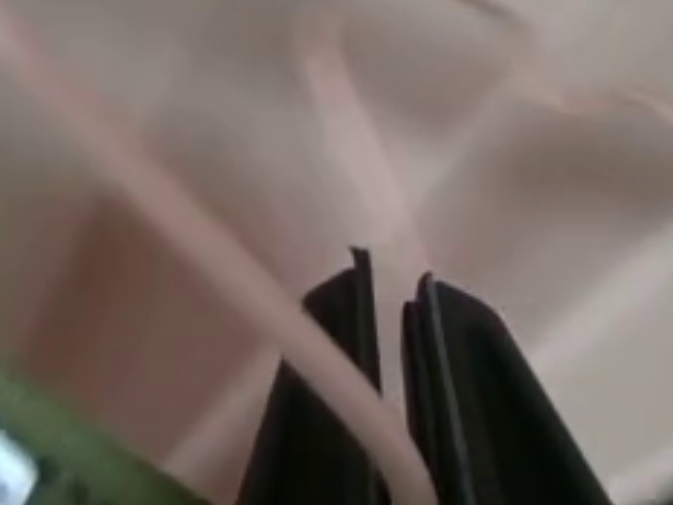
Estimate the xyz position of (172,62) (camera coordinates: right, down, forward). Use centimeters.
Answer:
(-7.7, -8.9, 45.8)

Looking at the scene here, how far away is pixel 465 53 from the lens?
0.47 meters

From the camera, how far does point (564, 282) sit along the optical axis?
613mm

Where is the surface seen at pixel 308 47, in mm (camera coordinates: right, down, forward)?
(-13, -95, 458)

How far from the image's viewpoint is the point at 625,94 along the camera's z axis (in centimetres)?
50.4

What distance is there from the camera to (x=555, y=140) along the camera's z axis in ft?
1.72

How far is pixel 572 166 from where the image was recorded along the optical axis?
54.3 centimetres

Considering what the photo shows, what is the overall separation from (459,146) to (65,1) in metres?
0.21

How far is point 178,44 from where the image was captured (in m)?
0.45

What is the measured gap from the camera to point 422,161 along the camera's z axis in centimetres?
52.3

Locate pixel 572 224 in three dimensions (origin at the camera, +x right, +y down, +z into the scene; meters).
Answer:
(0.143, -0.016, 0.582)

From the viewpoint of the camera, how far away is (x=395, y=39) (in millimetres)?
457

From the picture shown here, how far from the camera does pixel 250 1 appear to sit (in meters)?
0.43
